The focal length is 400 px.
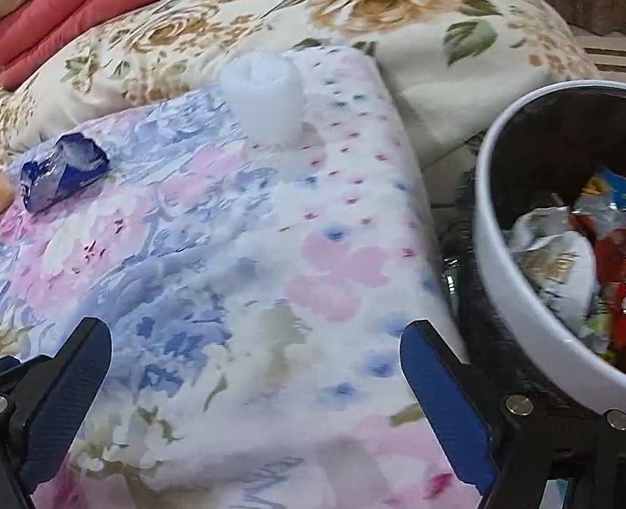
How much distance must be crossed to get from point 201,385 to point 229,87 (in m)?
0.206

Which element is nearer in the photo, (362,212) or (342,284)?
(342,284)

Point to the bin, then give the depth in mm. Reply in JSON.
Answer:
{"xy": [535, 339], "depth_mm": 136}

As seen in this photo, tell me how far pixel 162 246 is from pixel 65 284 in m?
0.088

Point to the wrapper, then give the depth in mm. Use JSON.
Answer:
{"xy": [62, 171], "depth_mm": 309}

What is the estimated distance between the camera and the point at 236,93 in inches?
10.48

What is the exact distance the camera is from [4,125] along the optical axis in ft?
2.236

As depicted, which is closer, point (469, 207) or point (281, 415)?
point (281, 415)

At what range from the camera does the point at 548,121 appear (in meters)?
0.204

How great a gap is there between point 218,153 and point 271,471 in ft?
0.796

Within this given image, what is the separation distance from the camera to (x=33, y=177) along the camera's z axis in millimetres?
306

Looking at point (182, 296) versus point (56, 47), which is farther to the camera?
point (56, 47)

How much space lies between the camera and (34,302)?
254mm

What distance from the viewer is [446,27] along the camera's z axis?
0.347 m

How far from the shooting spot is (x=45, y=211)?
13.30 inches

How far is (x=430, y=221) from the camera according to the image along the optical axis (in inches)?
9.57

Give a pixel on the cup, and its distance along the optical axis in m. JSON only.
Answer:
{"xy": [262, 97], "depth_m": 0.255}

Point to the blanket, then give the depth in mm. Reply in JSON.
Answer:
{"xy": [407, 6], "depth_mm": 371}

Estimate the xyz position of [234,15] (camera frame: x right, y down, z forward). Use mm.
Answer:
(-108, -352, 509)

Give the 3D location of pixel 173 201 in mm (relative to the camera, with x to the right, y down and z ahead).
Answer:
(-104, -39, 284)

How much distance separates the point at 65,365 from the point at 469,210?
0.624 ft
